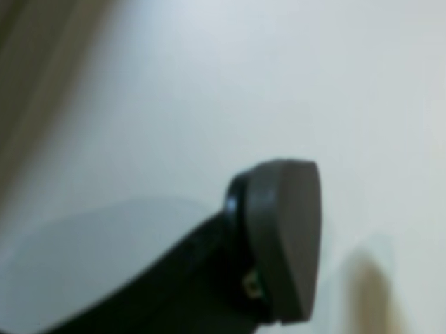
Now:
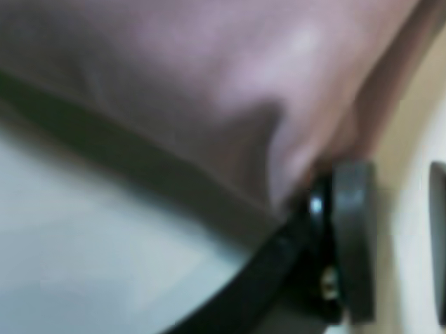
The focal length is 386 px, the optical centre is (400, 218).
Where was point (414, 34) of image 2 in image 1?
out of view
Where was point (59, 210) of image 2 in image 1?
out of view
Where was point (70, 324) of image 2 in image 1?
out of view
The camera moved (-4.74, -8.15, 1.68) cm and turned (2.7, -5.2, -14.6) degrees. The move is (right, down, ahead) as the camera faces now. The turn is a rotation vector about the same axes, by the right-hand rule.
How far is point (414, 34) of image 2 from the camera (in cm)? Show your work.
Match in image 1: out of view, so can't triangulate
Depth: about 12.6 cm
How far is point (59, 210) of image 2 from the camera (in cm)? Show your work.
Match in image 1: out of view, so can't triangulate
Depth: about 12.3 cm
